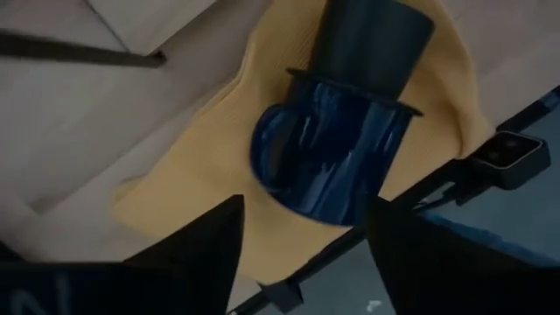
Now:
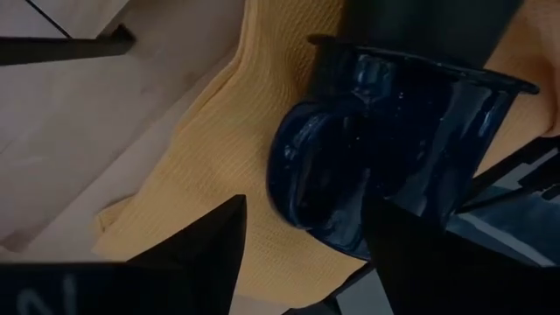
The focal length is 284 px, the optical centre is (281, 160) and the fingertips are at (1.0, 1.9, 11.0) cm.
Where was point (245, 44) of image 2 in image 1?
[244, 70]
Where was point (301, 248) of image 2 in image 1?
[278, 217]
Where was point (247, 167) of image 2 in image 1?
[236, 156]
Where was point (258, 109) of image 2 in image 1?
[248, 116]
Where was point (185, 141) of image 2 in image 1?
[191, 135]
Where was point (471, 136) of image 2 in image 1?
[383, 141]
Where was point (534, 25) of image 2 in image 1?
[439, 78]
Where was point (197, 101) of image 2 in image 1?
[205, 106]
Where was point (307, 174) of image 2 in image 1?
[278, 155]
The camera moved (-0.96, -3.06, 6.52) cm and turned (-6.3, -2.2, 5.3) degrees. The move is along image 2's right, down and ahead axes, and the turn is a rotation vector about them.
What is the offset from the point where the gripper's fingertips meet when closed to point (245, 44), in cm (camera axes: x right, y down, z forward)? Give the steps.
In image 1: (244, 70)
Lens distortion: small
Without the rotation = (244, 70) rotated by (6.3, 2.2, -5.3) degrees = (244, 38)
Parallax in y = 38 - 44 = -6 px, too small to triangulate
Depth ≈ 15.0 cm
Right of the camera = (x - centre x) · depth / focal length = (245 - 281) · 15.0 / 284 = -1.9 cm
Down from the camera = (y - centre y) · depth / focal length = (44 - 160) · 15.0 / 284 = -6.1 cm
From the fingertips = (right, down, depth) - fingertips = (-1.9, -6.1, 15.0) - (1.0, 1.9, 11.0) = (-2.9, -8.0, 4.0) cm
Between the fingers? no
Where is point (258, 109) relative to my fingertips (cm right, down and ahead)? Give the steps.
In image 1: (248, 116)
Lens distortion: small
Without the rotation = (248, 116) rotated by (6.3, 2.2, -5.3) degrees = (253, 86)
Parallax in y = 86 - 109 = -23 px
Pixels from centre = 86 - 160 = -74 px
Depth = (focal length · move down - pixels from centre · move ahead) / parallax = (284 · (-3.06) - (-74) · 6.52) / (-23) = (-869.04 - (-482.48)) / (-23) = -386.56 / (-23) = 16.8 cm
Right of the camera = (x - centre x) · depth / focal length = (258 - 281) · 16.8 / 284 = -1.4 cm
Down from the camera = (y - centre y) · depth / focal length = (109 - 160) · 16.8 / 284 = -3.0 cm
From the fingertips = (right, down, depth) - fingertips = (-1.4, -3.0, 16.8) - (1.0, 1.9, 11.0) = (-2.4, -4.9, 5.8) cm
Between the fingers? no
